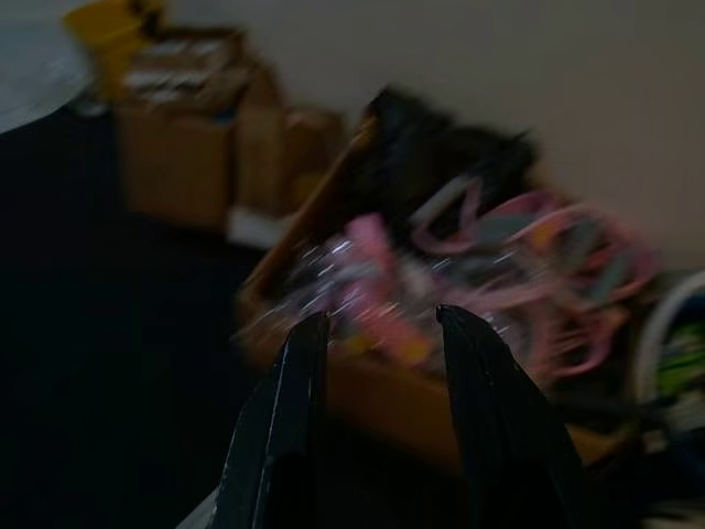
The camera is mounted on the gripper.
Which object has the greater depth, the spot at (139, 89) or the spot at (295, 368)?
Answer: spot at (139, 89)
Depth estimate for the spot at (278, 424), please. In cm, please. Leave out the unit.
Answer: 7.0
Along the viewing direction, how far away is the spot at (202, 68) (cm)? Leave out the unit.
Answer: 86.5
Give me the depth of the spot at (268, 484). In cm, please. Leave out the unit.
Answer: 6.2
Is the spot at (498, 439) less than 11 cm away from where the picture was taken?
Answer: yep
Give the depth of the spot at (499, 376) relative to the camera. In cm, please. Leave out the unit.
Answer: 7.9
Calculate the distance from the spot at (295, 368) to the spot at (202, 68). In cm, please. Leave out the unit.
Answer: 91.9
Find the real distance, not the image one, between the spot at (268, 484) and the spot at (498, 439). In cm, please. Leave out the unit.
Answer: 3.5
